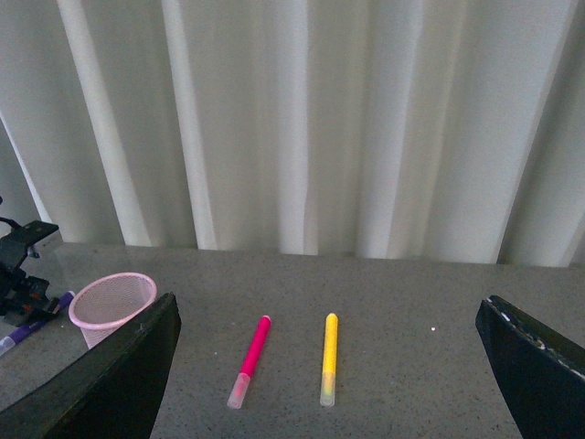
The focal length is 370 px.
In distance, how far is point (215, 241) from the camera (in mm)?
657

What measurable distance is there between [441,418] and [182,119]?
0.51 m

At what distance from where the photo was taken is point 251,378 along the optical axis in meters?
0.42

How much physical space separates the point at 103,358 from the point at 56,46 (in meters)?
0.66

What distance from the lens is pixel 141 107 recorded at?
1.895ft

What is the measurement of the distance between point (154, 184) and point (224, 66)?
0.25 m

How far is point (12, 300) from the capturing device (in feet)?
1.52

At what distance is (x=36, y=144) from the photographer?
0.61 metres

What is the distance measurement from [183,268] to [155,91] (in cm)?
29.4

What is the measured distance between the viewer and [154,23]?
0.53m

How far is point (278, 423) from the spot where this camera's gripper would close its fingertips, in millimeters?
330

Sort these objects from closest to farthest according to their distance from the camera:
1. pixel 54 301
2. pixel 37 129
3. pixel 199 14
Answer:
pixel 199 14 → pixel 54 301 → pixel 37 129

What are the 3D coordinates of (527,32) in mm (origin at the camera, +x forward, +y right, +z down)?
(456, 297, -243)

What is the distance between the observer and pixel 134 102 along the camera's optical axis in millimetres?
568

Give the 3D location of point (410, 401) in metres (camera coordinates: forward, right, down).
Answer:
(0.393, 0.128, 0.193)

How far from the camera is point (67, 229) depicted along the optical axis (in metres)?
0.70

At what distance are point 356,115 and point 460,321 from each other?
0.34 m

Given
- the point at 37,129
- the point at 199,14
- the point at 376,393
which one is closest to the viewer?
the point at 376,393

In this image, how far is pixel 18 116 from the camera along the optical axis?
581mm

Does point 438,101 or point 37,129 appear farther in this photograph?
point 37,129

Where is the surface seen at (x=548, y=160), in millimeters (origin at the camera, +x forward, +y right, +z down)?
(550, 390, -97)

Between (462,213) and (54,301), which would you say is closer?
(54,301)

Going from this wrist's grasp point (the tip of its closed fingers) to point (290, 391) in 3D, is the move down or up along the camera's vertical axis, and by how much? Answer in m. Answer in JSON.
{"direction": "down", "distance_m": 0.166}

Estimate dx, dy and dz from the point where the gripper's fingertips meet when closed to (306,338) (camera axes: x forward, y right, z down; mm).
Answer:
(375, 10, 128)

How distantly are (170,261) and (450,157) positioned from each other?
504 mm

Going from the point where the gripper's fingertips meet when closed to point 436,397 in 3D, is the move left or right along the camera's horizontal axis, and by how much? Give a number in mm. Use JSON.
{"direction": "right", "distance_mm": 150}

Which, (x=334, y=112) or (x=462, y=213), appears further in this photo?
(x=462, y=213)
